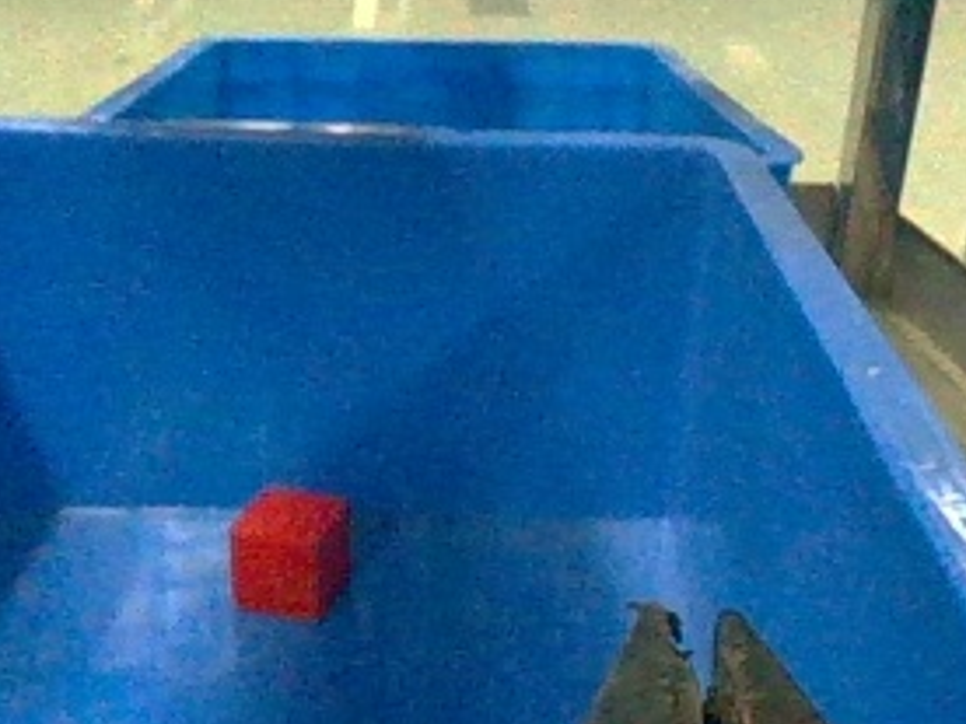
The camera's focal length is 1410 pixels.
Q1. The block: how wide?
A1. Around 4.5cm

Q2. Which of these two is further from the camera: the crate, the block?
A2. The block

